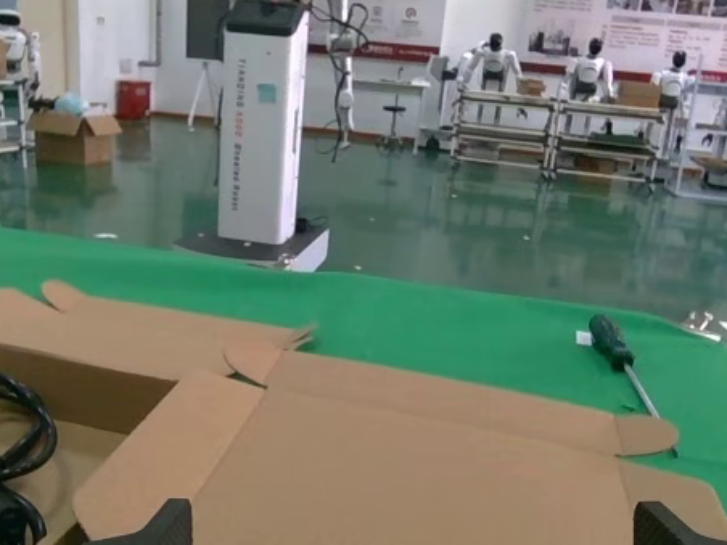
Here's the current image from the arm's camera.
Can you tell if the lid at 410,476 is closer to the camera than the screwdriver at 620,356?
Yes
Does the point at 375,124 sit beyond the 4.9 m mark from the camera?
Yes
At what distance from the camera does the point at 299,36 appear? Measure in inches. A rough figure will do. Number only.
96
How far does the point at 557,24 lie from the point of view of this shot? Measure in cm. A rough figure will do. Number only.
635
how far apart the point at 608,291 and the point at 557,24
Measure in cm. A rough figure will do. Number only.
409
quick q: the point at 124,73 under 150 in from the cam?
No
